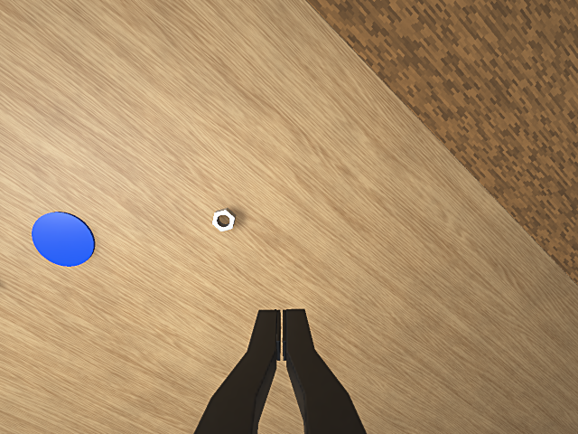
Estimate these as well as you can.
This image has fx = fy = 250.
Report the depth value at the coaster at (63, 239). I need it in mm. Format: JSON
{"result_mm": 406}
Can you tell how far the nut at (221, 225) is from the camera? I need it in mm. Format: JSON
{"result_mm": 405}
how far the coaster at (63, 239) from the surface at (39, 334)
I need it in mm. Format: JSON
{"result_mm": 204}
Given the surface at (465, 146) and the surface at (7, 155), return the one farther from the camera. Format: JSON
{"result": "surface at (465, 146)"}
